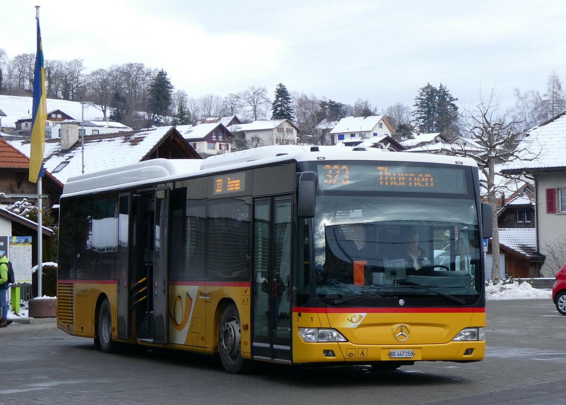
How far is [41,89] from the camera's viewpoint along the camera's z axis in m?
24.3

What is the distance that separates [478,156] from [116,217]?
93.2 ft

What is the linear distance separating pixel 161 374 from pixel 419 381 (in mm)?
3672

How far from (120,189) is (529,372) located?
7.74 meters

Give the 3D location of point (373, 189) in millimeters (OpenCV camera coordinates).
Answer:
(1095, -163, 10859)

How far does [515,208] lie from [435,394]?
59288mm

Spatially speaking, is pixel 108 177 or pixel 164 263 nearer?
pixel 164 263

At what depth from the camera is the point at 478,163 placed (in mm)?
43094

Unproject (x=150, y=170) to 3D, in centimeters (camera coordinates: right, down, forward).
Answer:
(-223, -54, 1509)

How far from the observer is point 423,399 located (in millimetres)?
9586

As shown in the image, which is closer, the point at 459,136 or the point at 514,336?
the point at 514,336

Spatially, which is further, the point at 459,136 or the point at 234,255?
the point at 459,136

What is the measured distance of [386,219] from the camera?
10.7m

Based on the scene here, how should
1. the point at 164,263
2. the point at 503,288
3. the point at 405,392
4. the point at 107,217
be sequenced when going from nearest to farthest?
the point at 405,392 < the point at 164,263 < the point at 107,217 < the point at 503,288

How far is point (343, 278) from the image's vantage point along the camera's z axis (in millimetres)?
10469

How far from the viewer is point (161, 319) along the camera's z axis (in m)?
14.0

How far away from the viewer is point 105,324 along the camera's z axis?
648 inches

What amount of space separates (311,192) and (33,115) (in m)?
16.5

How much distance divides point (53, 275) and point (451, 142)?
21.6 meters

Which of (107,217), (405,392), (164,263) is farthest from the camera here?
(107,217)

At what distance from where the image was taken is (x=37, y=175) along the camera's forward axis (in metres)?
24.7

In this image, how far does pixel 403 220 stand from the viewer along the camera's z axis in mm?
10758

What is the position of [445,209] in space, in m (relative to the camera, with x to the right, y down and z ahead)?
(2.01, 0.08, 11.05)
